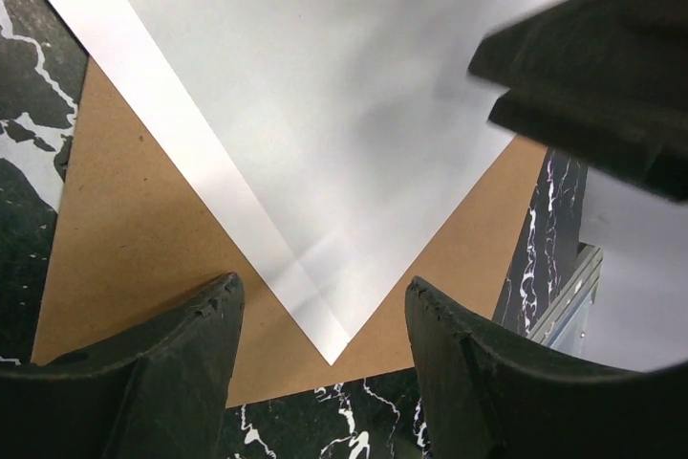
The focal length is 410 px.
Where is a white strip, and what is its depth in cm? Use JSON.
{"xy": [109, 31], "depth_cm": 10.4}
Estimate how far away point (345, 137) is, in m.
0.170
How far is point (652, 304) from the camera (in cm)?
48.6
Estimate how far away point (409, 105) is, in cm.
19.1
